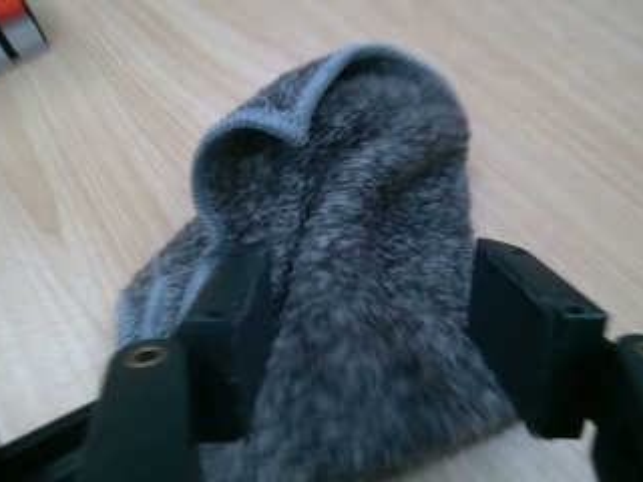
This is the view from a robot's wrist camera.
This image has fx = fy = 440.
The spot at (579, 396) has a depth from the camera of 2.7 inches.
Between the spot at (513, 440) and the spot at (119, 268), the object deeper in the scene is the spot at (119, 268).
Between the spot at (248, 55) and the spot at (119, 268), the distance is 5.3 inches.
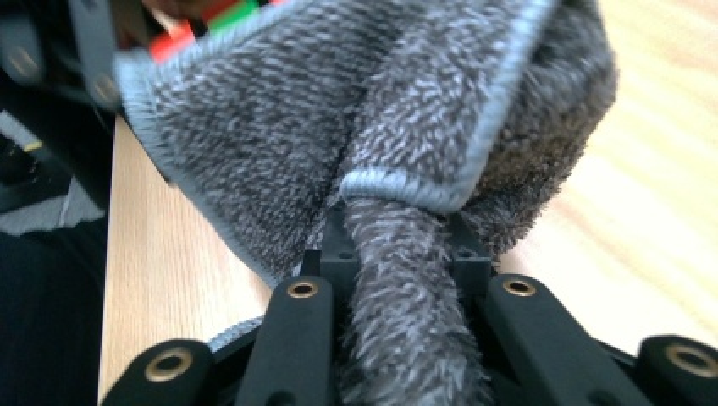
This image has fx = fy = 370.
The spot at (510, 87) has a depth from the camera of 3.5 inches.
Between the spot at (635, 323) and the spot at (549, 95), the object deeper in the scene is the spot at (635, 323).
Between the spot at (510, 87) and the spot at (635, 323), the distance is 4.5 inches.
